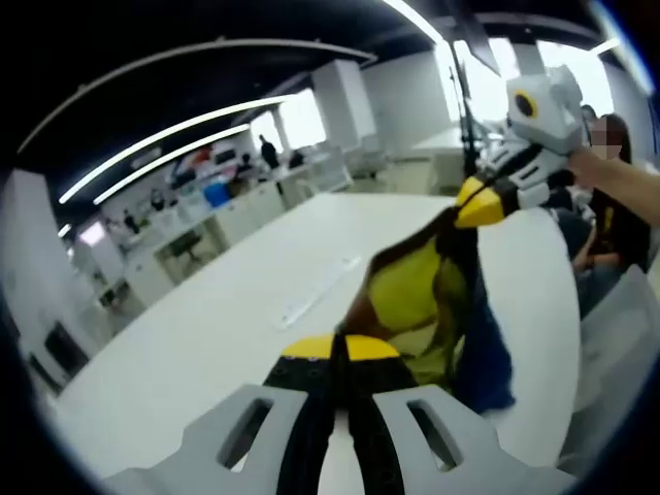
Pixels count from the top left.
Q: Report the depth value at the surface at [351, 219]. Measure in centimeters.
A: approx. 84.4 centimeters
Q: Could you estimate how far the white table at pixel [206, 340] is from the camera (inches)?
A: approx. 17.4 inches
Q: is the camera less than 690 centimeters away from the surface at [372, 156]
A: yes
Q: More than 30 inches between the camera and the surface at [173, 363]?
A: no
